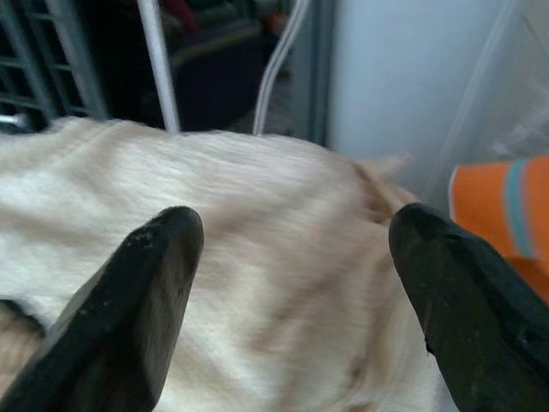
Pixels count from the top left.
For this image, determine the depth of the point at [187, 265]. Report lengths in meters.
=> 0.092
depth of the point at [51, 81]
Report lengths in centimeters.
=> 93.9
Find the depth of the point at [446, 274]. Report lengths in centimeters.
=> 7.3
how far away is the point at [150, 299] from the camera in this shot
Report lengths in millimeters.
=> 64
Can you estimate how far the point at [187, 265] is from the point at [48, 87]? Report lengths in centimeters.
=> 109.0
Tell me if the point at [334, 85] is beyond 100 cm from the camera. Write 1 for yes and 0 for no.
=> 0
